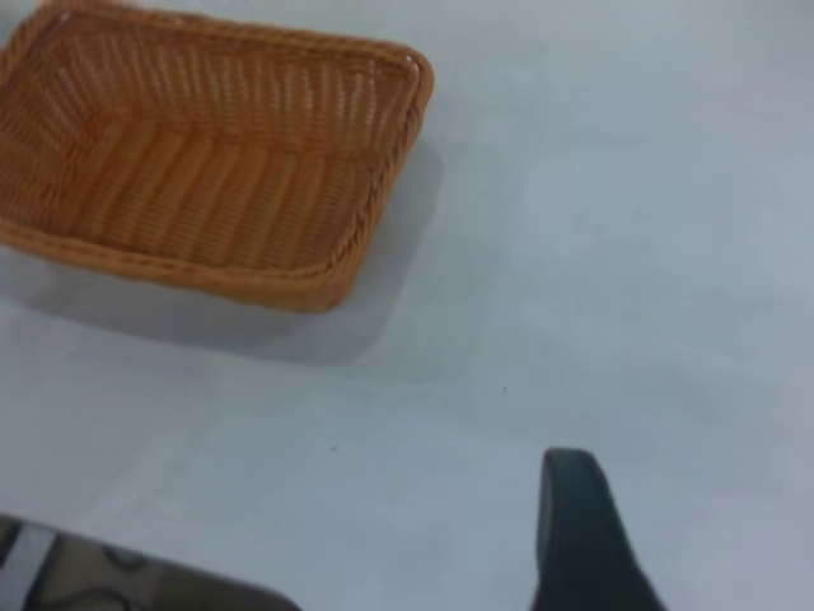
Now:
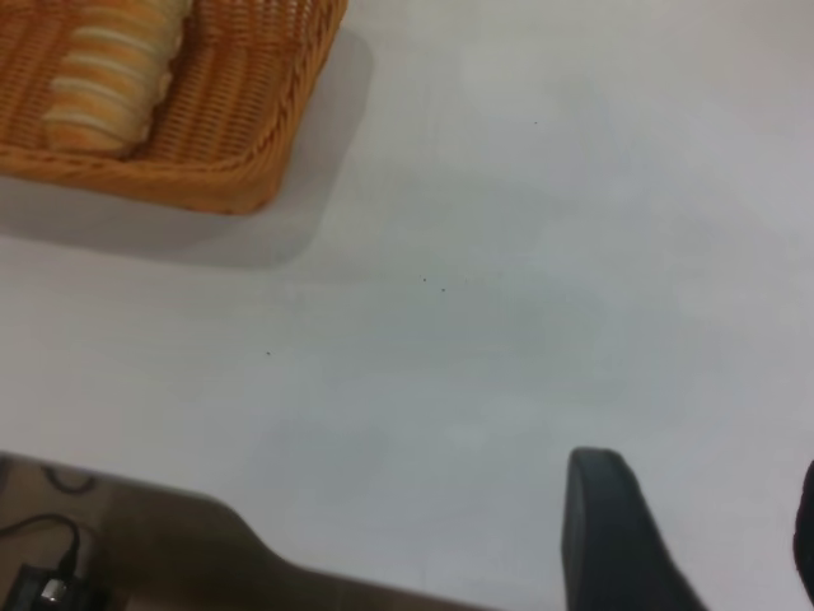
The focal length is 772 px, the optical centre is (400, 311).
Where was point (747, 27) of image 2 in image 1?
[809, 140]
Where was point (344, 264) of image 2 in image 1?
[410, 362]
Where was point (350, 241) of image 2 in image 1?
[417, 340]
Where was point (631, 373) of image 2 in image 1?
[698, 483]
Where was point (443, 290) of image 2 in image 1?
[507, 392]
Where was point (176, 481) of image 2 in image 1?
[243, 574]
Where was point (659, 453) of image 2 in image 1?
[727, 568]
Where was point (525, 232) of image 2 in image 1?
[589, 336]
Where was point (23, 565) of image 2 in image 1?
out of view
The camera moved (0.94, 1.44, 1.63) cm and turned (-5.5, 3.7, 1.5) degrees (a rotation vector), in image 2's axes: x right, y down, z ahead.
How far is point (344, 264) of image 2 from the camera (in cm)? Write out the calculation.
In image 1: (410, 362)
Lens distortion: small
With the camera's turn undone = (410, 362) rotated by (5.5, -3.7, -1.5) degrees = (360, 288)
Shift in y = 288 - 264 = 24 px
Pixels from centre = 288 - 311 = -23 px
Depth = (focal length · move down - pixels from centre · move ahead) / shift = (772 · 1.44 - (-23) · 1.63) / 24 = (1111.68 - (-37.49)) / 24 = 1149.17 / 24 = 47.9 cm
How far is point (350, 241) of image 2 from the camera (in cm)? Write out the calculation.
In image 1: (417, 340)
Lens distortion: small
With the camera's turn undone = (417, 340) rotated by (5.5, -3.7, -1.5) degrees = (367, 266)
Shift in y = 266 - 241 = 25 px
Pixels from centre = 266 - 311 = -45 px
Depth = (focal length · move down - pixels from centre · move ahead) / shift = (772 · 1.44 - (-45) · 1.63) / 25 = (1111.68 - (-73.35)) / 25 = 1185.03 / 25 = 47.4 cm
